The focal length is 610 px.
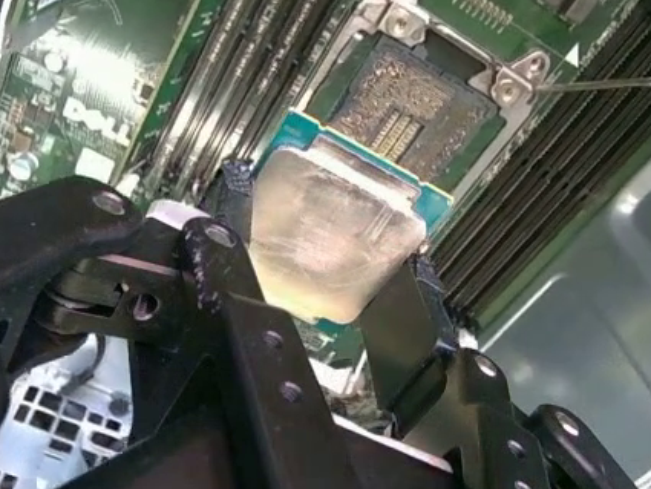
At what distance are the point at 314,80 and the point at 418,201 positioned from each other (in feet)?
0.304

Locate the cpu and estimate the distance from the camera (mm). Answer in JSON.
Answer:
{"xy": [330, 230], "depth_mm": 146}

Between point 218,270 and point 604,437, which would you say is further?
point 604,437

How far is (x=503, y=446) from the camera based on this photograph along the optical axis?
9.3cm

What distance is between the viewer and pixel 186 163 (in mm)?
231

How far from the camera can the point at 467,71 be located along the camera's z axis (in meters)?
0.221

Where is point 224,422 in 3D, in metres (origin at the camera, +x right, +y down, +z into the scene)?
(-0.013, 0.023, 0.075)

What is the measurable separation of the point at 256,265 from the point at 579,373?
142 millimetres

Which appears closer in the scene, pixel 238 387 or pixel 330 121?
pixel 238 387

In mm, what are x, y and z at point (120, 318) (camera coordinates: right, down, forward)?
(-35, 13, 101)

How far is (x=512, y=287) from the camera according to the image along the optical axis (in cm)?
27.2

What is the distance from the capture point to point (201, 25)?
0.192 metres

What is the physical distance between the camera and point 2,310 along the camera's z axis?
7.6cm

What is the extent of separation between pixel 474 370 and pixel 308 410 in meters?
0.052

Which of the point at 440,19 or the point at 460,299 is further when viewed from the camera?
the point at 460,299

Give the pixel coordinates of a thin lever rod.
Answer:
(650, 82)

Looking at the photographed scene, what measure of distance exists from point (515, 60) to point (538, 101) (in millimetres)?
19

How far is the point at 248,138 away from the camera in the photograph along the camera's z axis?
9.06 inches

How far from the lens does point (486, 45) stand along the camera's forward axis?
218mm
